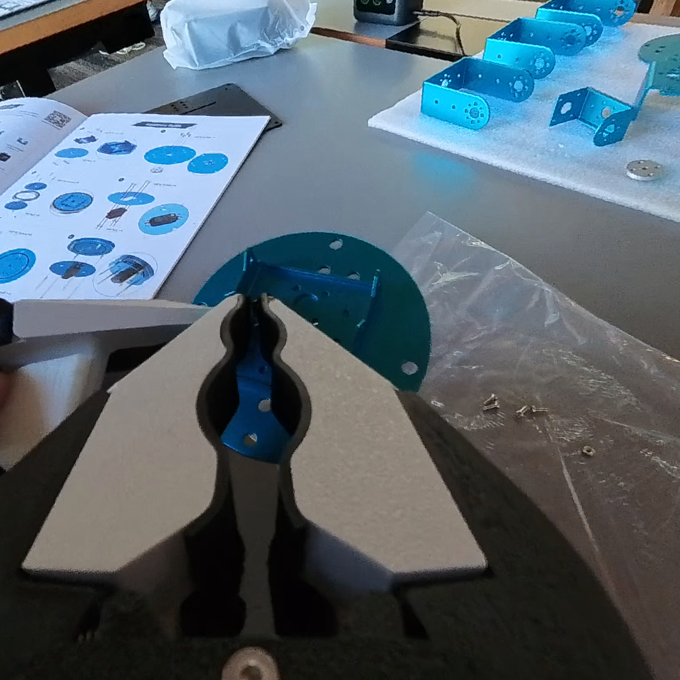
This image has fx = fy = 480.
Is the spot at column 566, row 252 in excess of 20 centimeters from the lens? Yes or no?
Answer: yes
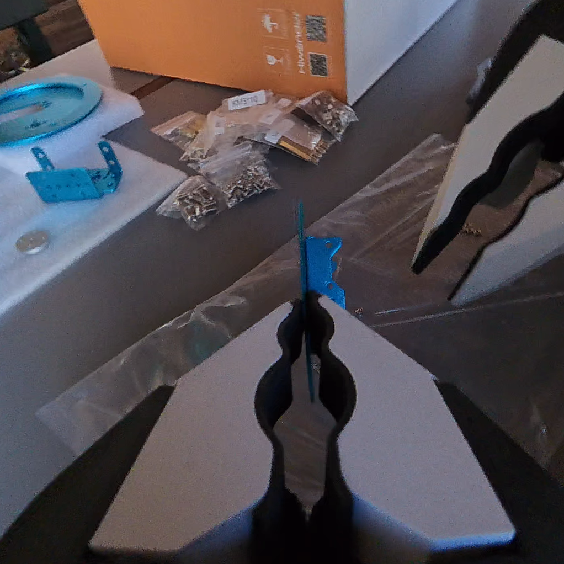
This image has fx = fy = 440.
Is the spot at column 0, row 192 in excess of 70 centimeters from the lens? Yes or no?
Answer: no
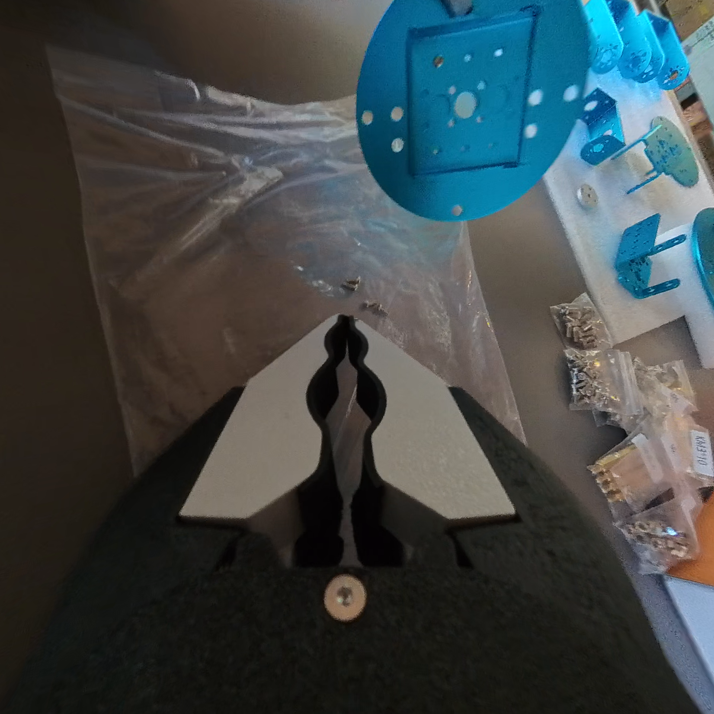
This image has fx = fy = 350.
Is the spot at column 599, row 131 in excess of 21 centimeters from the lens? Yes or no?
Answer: yes
